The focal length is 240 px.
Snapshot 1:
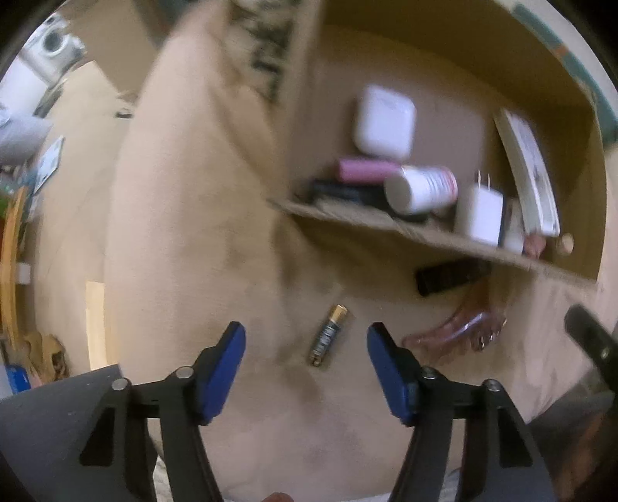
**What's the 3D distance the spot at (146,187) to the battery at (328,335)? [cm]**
About 17.9 centimetres.

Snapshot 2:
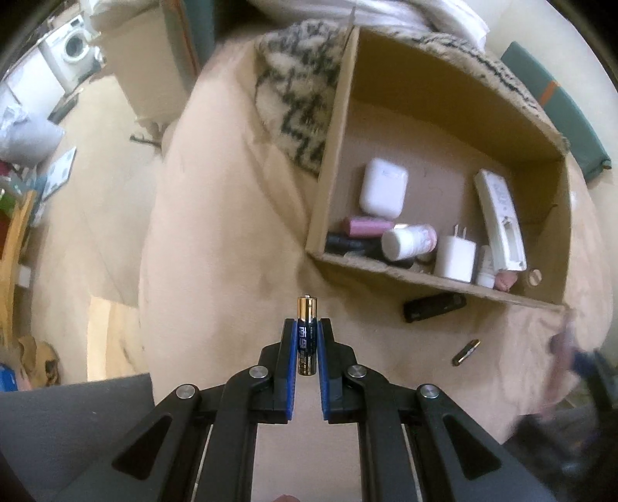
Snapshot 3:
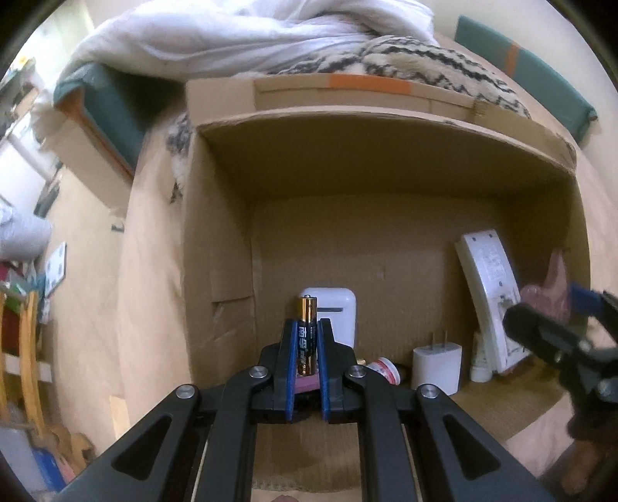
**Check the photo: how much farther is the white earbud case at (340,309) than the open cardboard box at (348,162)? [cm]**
About 3.1 centimetres.

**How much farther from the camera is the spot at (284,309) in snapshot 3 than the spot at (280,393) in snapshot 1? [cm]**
4.3 centimetres.

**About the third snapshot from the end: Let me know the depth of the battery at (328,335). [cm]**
About 14.9 centimetres.

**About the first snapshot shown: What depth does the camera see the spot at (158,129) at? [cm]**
About 15.8 centimetres.

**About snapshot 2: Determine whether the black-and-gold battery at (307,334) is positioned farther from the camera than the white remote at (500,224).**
Nope.

